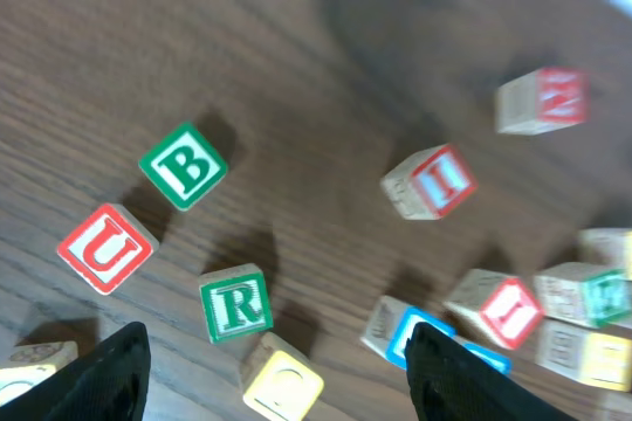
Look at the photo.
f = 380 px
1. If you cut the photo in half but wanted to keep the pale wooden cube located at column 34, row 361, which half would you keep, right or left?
Left
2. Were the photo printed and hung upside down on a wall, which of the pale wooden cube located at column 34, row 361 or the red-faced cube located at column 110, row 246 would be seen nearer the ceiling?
The pale wooden cube
